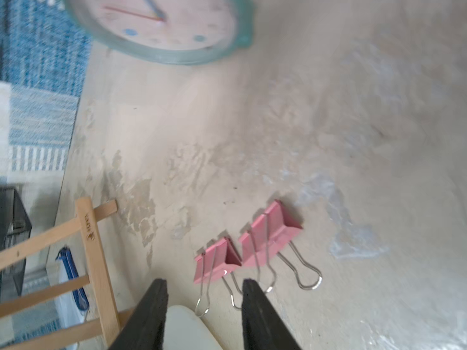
Operator: How far is the pink clip at (221, 260) from my fingertips (centimetres)? Tell me briefly.
Robot: Something like 10.1 centimeters.
